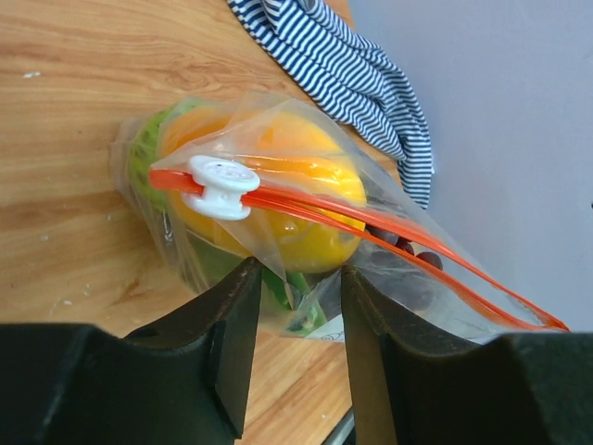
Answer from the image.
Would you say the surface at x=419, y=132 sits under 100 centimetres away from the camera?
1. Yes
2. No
1.

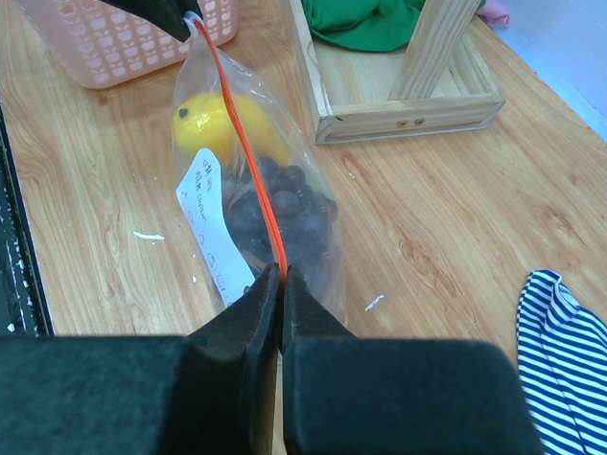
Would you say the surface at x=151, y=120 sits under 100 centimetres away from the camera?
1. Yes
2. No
1.

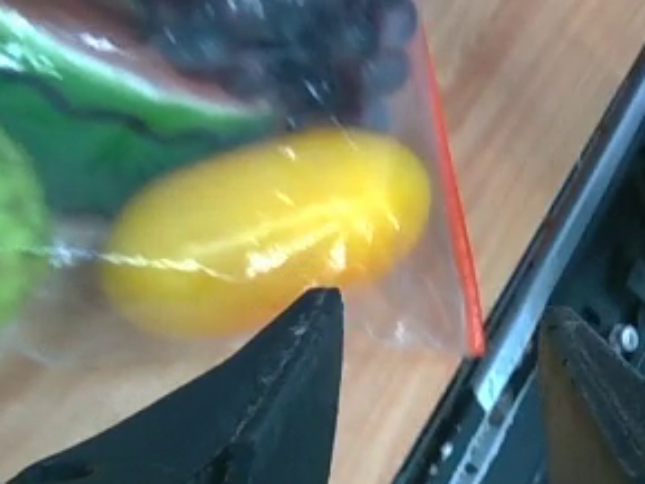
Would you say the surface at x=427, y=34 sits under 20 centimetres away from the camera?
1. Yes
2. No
2.

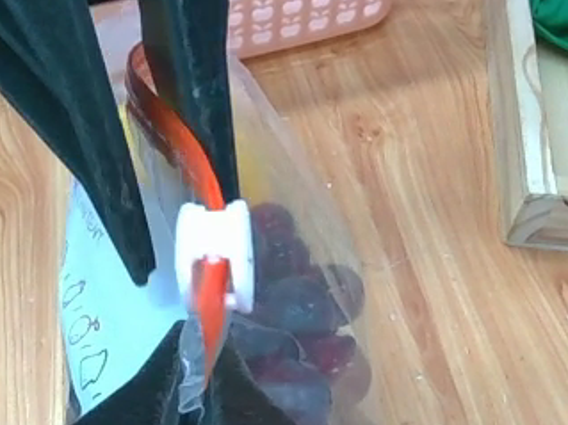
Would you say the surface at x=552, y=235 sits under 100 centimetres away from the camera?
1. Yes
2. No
1.

